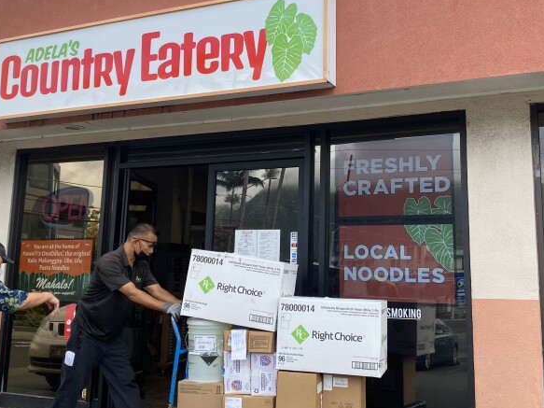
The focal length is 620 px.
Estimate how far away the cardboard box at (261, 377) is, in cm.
501.6
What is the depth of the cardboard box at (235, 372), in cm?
505.9
